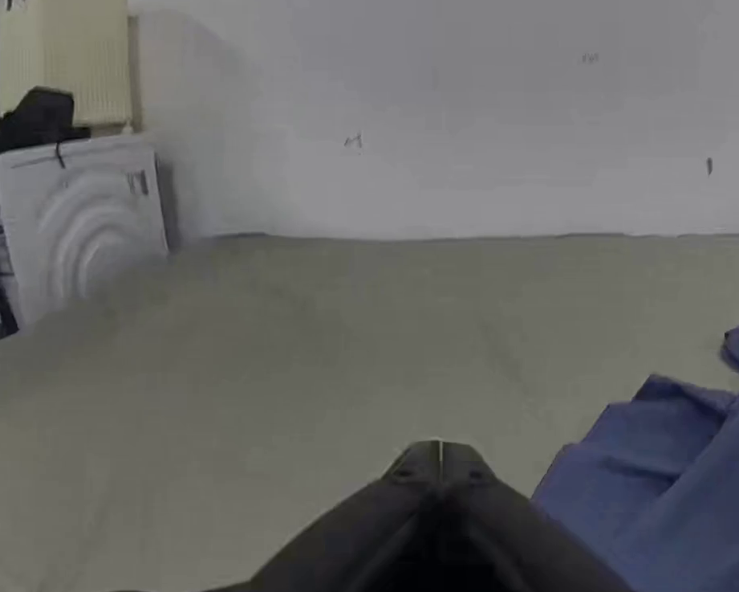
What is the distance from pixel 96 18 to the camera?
1.027 metres

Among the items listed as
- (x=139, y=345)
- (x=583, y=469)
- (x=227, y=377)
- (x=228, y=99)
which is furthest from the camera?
(x=228, y=99)

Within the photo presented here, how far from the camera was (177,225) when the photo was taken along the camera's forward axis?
1.426m

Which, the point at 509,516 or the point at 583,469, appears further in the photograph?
the point at 583,469

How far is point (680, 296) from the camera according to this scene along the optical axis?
59.8cm

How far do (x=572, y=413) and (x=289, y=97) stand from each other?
112.0 cm

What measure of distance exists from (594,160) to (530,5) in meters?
0.441

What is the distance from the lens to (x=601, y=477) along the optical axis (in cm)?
29.7

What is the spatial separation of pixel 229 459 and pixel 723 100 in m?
1.336

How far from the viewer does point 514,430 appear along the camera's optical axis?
38.1cm

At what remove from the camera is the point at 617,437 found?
0.332 metres

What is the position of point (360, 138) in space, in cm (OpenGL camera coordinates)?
(-3.1, 41.9, -117.5)

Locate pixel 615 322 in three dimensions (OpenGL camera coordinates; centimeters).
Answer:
(32.7, -4.1, -54.9)

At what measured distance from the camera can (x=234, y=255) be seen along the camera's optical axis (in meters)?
1.075

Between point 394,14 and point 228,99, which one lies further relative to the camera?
point 228,99

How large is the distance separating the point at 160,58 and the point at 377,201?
2.829 feet

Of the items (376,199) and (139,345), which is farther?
(376,199)

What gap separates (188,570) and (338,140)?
3.634 feet

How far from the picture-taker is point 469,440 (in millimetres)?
379

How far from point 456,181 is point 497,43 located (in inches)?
14.85

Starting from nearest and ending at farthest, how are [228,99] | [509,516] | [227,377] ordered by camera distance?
[509,516] → [227,377] → [228,99]

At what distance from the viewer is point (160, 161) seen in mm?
1369

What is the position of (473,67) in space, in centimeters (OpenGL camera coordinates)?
(25.2, 57.9, -103.6)
